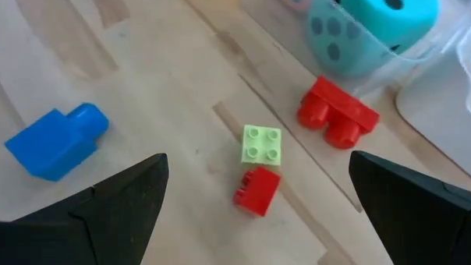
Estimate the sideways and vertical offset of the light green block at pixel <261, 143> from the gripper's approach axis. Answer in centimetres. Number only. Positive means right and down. (0.5, 3.3)
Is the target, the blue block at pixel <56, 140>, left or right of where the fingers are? left
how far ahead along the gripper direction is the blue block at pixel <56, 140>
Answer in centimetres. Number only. 6.2
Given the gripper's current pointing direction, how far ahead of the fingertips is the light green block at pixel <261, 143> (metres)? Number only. 0.093
